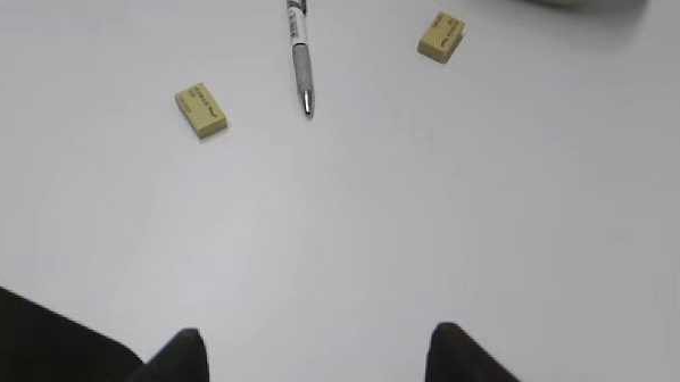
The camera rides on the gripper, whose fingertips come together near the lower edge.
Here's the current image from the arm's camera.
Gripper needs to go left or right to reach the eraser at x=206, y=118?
left
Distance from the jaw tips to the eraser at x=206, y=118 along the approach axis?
26.5 cm
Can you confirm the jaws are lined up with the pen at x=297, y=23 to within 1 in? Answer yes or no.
no
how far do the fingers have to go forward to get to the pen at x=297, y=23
32.7 cm
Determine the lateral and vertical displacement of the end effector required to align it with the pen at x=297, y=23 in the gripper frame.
left: 1.0 cm; up: 5.6 cm
